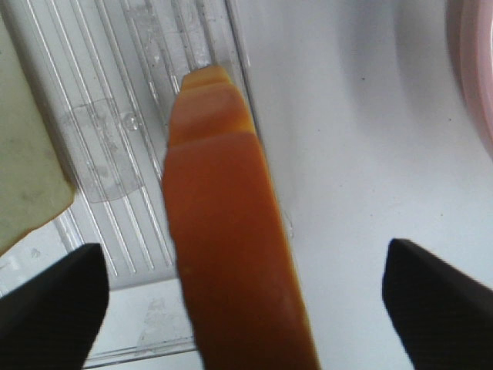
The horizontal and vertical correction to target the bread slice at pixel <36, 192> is 93 mm left and 1 mm up.
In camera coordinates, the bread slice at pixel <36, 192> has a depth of 173 mm.
